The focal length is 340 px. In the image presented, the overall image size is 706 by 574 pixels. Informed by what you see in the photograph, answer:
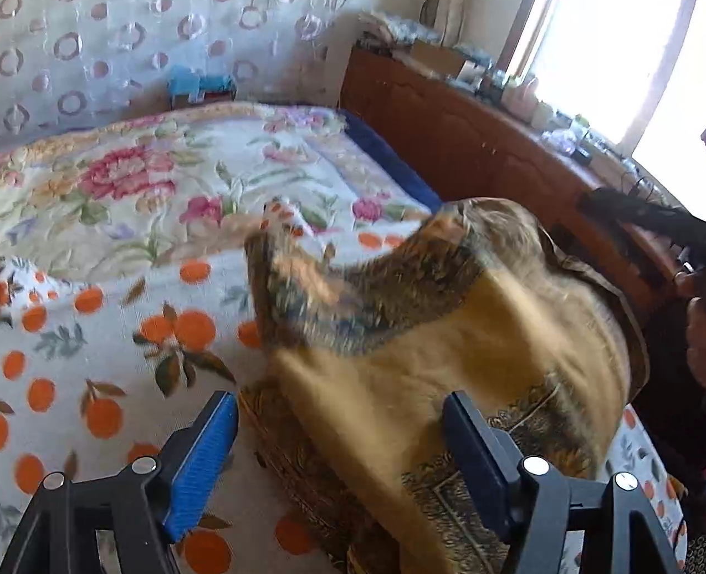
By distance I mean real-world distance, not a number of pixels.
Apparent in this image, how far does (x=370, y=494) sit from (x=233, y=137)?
3.179 ft

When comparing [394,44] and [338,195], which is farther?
[394,44]

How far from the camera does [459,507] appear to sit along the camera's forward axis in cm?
9.0

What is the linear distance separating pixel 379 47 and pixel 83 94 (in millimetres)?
1451

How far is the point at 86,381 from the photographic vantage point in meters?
0.124

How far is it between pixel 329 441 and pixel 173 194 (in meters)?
0.705

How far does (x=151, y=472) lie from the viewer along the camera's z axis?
0.061 m

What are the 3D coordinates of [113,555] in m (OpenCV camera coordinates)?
(-0.099, 0.109, 0.081)

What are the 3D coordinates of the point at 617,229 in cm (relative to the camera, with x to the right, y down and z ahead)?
(85.4, -20.1, 85.3)

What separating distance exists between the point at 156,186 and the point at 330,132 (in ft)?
1.949

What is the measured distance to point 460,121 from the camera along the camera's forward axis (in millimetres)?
1223

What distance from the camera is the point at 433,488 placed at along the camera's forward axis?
9.4 centimetres

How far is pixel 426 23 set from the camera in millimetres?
1448

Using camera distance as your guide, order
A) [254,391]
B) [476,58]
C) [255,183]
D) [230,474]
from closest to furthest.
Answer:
[230,474] → [254,391] → [255,183] → [476,58]

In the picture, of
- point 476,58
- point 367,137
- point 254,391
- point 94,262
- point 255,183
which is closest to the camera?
point 254,391

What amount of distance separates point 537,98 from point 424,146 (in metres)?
0.567

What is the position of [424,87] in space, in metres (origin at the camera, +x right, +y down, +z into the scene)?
(0.320, -0.883, 1.307)

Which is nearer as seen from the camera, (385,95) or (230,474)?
(230,474)

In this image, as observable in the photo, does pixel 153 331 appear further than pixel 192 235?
No

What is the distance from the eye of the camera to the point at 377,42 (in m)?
1.444

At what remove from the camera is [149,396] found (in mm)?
132

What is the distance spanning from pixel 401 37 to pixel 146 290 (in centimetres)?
169.1

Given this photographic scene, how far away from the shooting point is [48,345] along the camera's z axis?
0.129 metres
